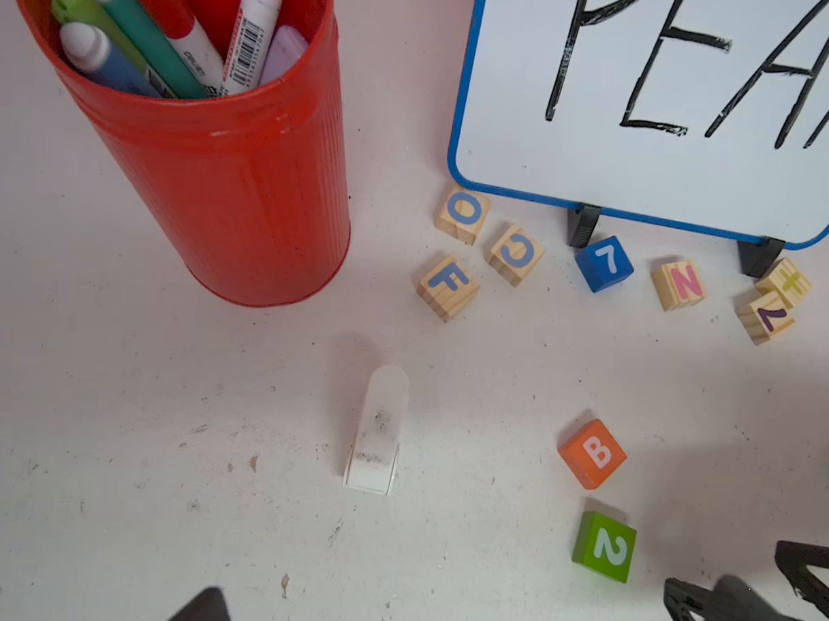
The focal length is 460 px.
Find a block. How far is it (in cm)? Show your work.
Position in the image: (603, 548)
Edge pixels: (577, 538), (632, 553)
Span in the image = √((632 − 577)² + (553 − 538)²) = 57 px
Physical span ≈ 3.3 cm
Distance = focal length × physical span ÷ span in the image = 460 × 3.3 ÷ 57 = 26.6 cm
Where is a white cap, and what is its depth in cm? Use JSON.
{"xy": [86, 43], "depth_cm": 16.2}
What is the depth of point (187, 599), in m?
0.235
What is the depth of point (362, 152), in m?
0.330
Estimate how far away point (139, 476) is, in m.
0.246
